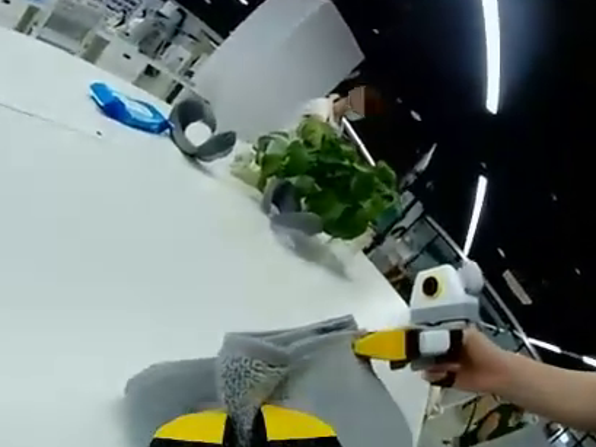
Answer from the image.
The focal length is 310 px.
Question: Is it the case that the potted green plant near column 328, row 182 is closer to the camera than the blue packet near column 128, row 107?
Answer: no

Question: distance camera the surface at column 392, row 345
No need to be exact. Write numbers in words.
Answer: twenty-four centimetres

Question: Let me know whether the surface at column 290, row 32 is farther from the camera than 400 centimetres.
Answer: no

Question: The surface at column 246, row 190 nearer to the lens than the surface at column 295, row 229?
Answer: no

